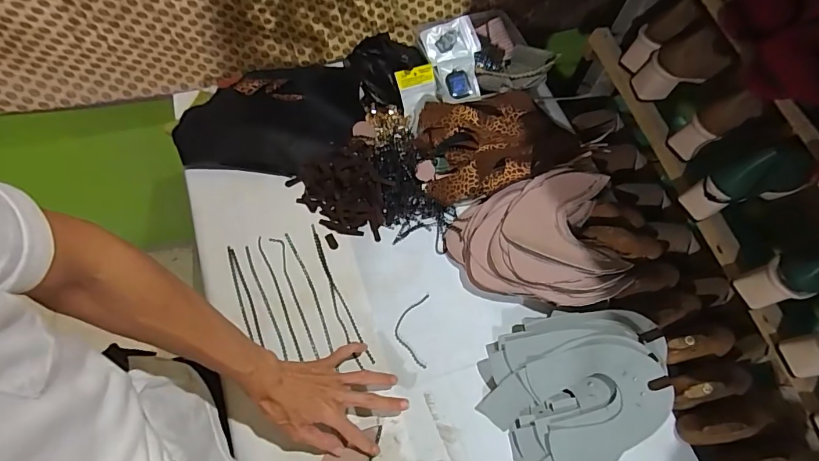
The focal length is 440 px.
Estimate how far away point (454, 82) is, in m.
0.792
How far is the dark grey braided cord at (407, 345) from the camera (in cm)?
65.1
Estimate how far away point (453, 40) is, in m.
0.815
